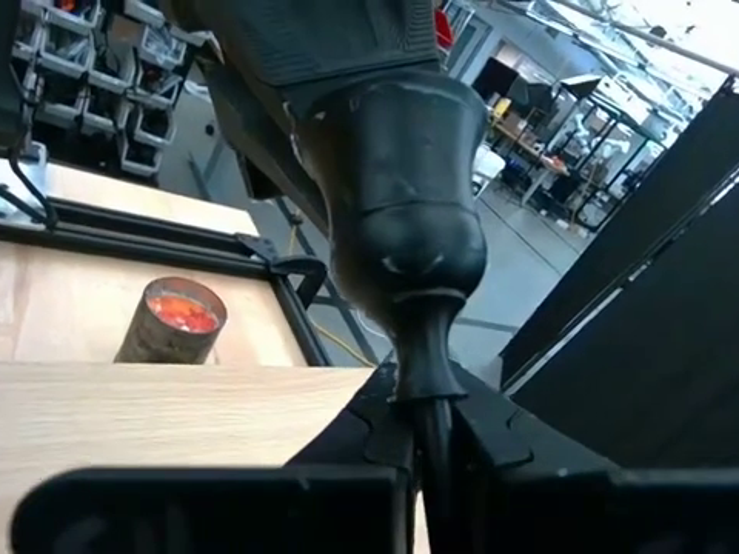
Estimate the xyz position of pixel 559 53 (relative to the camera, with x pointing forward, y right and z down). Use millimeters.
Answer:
(4849, 1836, -2165)

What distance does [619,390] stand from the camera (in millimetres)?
2145

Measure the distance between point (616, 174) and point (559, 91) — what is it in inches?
38.31

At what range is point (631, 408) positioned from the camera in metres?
2.069

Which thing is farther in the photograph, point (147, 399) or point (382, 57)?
point (147, 399)

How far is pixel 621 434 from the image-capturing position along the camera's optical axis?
207.0 centimetres

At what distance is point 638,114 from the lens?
4.722 metres

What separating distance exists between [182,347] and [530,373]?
2.424 m

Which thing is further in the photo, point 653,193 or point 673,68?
point 673,68

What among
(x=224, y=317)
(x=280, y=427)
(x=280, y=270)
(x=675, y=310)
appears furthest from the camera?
(x=675, y=310)

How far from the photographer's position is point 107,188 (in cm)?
67.6

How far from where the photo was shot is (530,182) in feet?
16.728

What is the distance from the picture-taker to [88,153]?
201.0 cm

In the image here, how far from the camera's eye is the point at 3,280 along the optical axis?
1.539 feet

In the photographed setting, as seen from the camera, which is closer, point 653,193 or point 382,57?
point 382,57

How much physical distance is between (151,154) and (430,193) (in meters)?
2.327

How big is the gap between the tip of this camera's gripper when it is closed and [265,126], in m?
0.064

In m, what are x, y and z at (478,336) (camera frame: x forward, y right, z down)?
(3.077, 0.664, 0.364)

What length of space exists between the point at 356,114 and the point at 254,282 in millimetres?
623

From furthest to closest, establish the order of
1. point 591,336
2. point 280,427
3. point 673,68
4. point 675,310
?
point 673,68, point 591,336, point 675,310, point 280,427

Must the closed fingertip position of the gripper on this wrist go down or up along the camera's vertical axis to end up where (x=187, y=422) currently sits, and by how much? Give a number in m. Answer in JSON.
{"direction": "down", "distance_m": 0.062}

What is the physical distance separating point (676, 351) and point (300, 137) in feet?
7.552

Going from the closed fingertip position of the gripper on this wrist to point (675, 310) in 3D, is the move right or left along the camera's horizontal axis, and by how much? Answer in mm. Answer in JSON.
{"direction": "right", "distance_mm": 1251}

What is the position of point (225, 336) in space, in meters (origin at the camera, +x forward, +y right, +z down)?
(0.572, -0.165, 0.068)

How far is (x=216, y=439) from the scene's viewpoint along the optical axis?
0.915ft

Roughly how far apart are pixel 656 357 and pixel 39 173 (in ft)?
7.238

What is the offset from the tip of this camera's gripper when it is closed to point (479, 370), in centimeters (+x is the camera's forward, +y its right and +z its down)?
(262.9, 59.1, 48.9)
